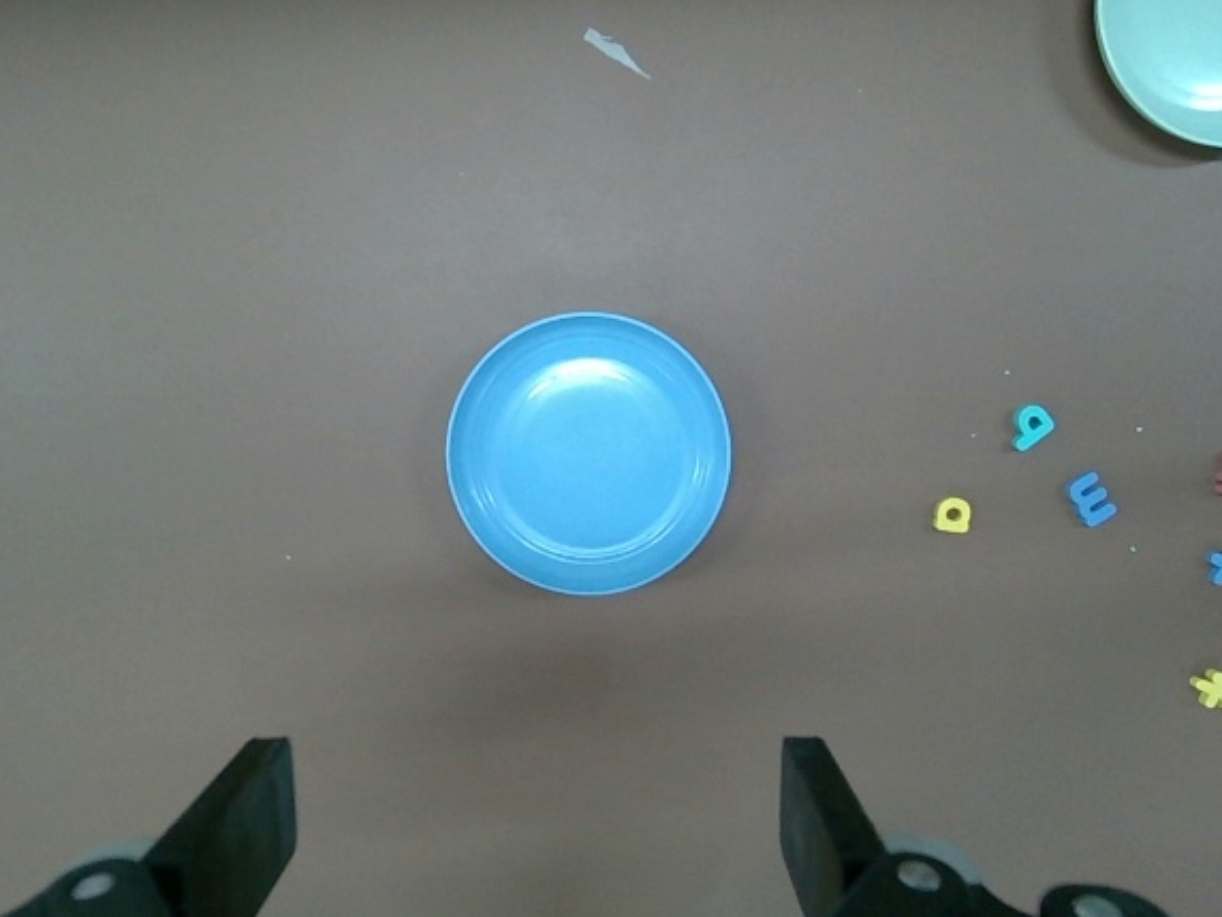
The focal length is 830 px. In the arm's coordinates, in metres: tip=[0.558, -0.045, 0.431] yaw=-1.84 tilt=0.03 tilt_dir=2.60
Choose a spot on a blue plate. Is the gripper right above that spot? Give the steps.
Blue plate: at (588, 432)
Spot straight below the gripper: (582, 461)
Gap right in the picture ≈ 0.005 m
Gap up in the picture ≈ 0.020 m
Picture right, in the arm's axes = (cos(yaw), sin(yaw)) = (cos(-1.84), sin(-1.84)) = (-0.266, -0.964)
Picture up, in the arm's axes = (-sin(yaw), cos(yaw)) = (0.964, -0.266)
Move = gap right × picture right + gap up × picture up = 0.005 × (-0.266, -0.964) + 0.020 × (0.964, -0.266) = (0.018, -0.010) m
Target = tip + move = (0.558, -0.045) + (0.018, -0.010) = (0.576, -0.055) m
Distance to move = √(0.018² + (-0.010)²) = 0.021 m
Lined up (within 0.02 m)? 0.021 ≥ 0.02, so no
